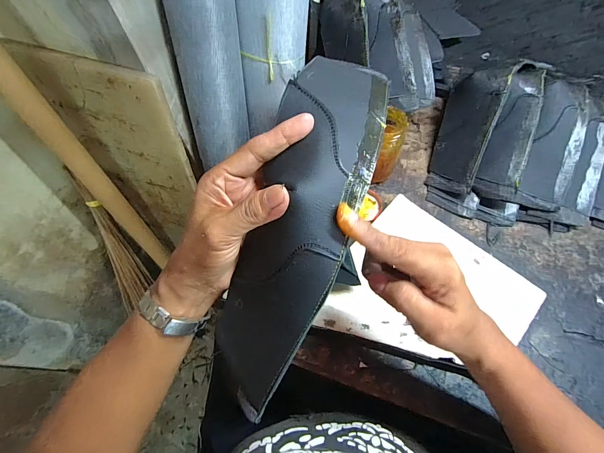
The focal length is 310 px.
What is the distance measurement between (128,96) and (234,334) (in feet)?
1.475

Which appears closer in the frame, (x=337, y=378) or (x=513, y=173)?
(x=337, y=378)

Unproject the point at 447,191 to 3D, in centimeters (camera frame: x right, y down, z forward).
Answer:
(22.1, -5.3, 46.8)

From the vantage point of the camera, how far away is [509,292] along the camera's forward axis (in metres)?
0.390

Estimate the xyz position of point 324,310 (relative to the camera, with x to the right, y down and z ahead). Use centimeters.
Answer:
(2.7, 10.5, 38.5)

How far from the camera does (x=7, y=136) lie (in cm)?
59.5

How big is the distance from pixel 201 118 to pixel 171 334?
0.414 metres

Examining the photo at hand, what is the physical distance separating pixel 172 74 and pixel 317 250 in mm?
475

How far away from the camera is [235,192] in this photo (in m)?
0.228

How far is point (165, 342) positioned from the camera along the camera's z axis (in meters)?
0.253

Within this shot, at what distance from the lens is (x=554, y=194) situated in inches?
17.08

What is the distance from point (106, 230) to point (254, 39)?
623 mm

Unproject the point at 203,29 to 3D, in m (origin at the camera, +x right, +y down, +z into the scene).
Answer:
(-0.143, -0.287, 0.448)

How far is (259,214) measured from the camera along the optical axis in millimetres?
201

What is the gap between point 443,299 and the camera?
20.8 centimetres

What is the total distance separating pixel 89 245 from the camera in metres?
0.857

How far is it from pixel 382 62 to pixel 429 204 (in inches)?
9.02

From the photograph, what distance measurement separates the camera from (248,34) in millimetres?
494

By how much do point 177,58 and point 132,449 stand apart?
0.519 m

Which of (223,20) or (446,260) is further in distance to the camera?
(223,20)

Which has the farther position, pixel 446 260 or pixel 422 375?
pixel 422 375

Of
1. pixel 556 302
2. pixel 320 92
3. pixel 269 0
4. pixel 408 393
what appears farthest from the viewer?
pixel 269 0

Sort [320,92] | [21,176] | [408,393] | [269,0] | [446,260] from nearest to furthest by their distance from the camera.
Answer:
[446,260] < [320,92] < [408,393] < [269,0] < [21,176]
